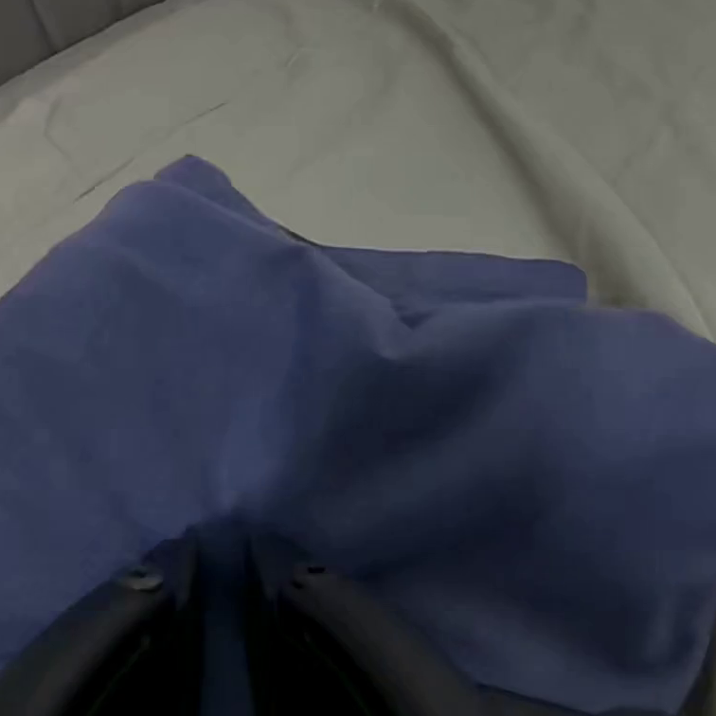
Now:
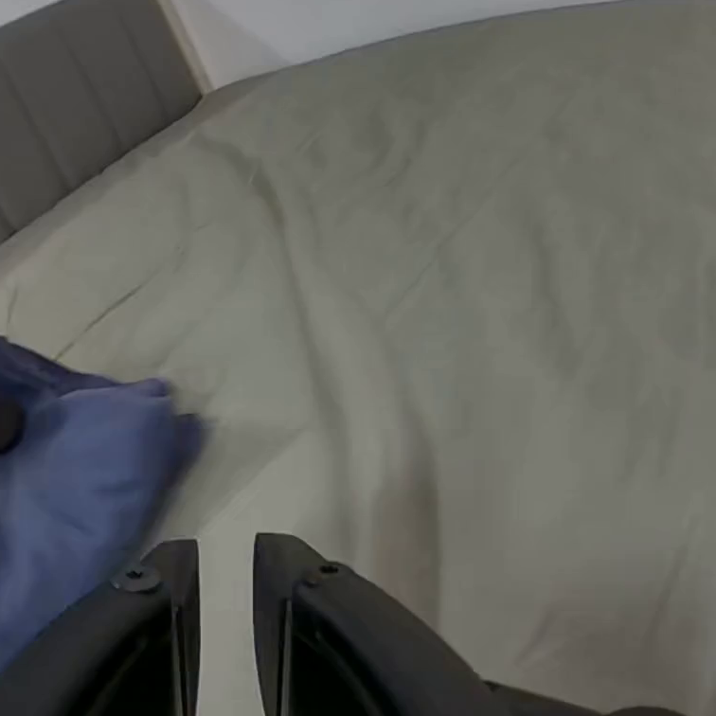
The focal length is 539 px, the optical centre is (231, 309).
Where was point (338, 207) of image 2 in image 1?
[509, 46]
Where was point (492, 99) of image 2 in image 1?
out of view
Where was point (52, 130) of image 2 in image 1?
out of view
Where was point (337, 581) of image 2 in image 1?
on the gripper
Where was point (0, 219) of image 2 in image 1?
[41, 36]
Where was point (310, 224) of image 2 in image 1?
[476, 57]
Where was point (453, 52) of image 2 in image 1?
out of view
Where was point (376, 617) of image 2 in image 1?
on the gripper
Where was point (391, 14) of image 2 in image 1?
out of view
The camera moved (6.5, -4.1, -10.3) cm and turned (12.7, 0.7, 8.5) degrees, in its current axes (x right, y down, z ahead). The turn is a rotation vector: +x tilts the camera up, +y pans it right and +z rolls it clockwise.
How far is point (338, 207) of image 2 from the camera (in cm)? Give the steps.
In image 1: (509, 46)
Lens distortion: too large to triangulate
Depth by eye ≈ 42.5 cm
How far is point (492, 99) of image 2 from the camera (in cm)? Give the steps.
In image 1: out of view, so can't triangulate
Depth by eye ≈ 48.7 cm
